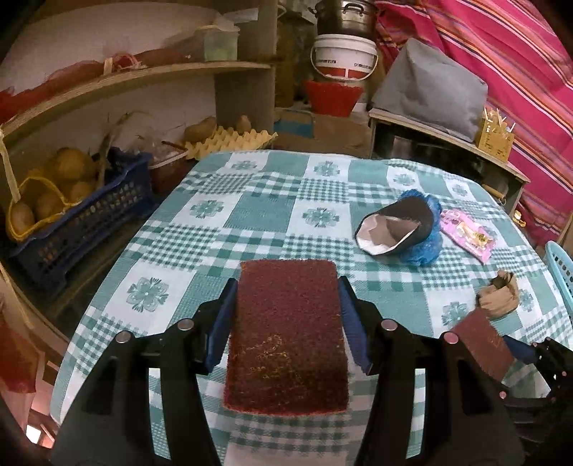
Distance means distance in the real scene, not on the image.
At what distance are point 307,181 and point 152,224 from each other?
0.832 ft

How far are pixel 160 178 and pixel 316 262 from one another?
1.518 ft

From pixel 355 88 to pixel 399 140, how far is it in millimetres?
292

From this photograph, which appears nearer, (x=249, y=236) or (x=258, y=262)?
(x=258, y=262)

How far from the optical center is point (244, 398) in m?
0.074

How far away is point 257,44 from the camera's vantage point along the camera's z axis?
56.7 centimetres

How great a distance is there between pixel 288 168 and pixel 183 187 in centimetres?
19.1

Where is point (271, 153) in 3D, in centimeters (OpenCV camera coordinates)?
(-2.9, -15.0, 42.7)

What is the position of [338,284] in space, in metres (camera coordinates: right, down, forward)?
(0.028, 0.030, 0.112)

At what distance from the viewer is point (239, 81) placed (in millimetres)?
686

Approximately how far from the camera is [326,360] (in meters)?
0.085

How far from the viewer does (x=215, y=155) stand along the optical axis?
44.7 cm

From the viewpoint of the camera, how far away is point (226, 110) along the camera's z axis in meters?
0.779

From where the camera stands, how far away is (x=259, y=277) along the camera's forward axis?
118 millimetres

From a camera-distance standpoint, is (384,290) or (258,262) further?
(384,290)

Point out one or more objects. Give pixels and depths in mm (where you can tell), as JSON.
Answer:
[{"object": "egg tray", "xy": [229, 140], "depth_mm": 684}, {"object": "low shelf", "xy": [448, 143]}, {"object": "cup", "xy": [398, 229], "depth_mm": 196}, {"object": "white bucket", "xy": [344, 57], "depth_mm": 716}]

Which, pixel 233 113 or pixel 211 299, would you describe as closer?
pixel 211 299

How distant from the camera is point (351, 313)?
89mm
